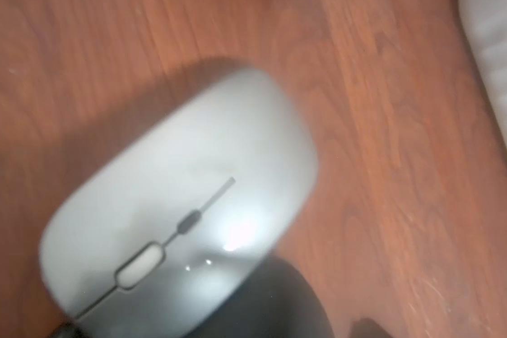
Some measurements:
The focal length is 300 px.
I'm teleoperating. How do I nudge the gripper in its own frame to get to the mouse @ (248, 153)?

Right: 1.0 centimetres / up: 4.1 centimetres / forward: 3.4 centimetres.

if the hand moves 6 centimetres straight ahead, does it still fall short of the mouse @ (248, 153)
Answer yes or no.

No.

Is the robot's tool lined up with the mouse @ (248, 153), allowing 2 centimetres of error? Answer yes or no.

No.

